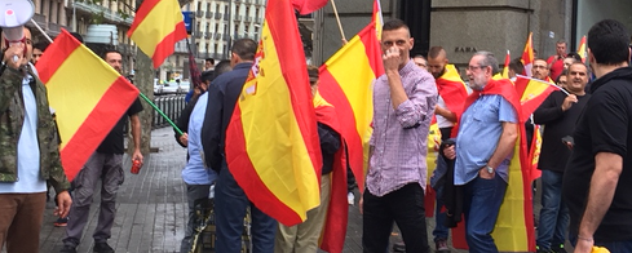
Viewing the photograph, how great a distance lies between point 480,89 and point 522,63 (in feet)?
12.6

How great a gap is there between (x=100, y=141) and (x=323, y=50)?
11390mm

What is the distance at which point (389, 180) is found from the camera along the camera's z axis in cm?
610

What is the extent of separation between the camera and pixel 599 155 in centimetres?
497

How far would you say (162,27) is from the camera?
11.2 meters

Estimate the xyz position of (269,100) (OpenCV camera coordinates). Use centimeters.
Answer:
(-29, -16, 690)

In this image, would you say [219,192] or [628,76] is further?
[219,192]

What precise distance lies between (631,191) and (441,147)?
134 inches

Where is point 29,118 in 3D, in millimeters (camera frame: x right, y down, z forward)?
(-1684, -47, 6616)

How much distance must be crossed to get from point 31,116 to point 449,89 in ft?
13.2

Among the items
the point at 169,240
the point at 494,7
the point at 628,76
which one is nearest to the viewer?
the point at 628,76

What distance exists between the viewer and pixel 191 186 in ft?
27.7

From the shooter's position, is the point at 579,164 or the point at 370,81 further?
the point at 370,81

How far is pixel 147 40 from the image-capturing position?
1136 cm

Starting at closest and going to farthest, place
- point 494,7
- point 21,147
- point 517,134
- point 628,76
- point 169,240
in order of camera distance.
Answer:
point 628,76 → point 21,147 → point 517,134 → point 169,240 → point 494,7

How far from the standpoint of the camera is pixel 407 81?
20.7 ft

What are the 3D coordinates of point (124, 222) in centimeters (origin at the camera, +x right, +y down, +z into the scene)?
(-217, 110, 1264)

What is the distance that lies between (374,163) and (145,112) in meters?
18.5

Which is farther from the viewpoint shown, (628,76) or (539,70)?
(539,70)

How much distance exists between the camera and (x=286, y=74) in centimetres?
687

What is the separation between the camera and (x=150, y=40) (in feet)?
37.2

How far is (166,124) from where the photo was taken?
40440 mm

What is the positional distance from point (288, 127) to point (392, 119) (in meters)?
0.87
